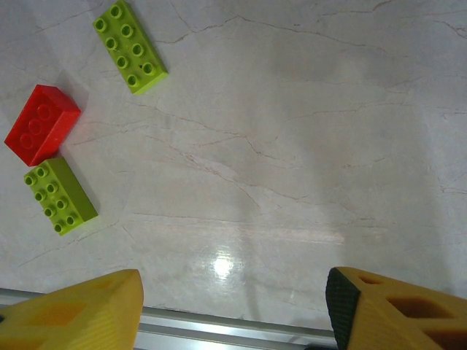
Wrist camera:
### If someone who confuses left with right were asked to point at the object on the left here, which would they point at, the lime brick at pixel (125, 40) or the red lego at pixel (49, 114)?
the lime brick

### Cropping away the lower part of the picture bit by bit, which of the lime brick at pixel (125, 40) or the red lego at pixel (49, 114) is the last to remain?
the lime brick

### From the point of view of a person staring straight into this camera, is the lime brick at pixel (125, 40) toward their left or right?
right

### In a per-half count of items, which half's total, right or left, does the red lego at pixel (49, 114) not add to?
right

